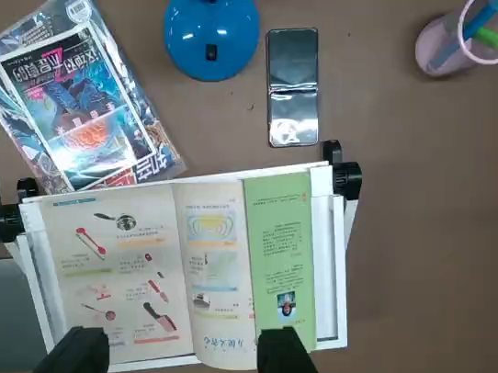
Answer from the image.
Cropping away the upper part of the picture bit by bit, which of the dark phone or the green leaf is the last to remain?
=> the green leaf
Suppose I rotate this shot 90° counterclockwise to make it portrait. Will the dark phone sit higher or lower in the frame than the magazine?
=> higher
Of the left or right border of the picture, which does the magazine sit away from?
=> right
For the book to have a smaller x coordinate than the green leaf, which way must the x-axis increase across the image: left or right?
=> right
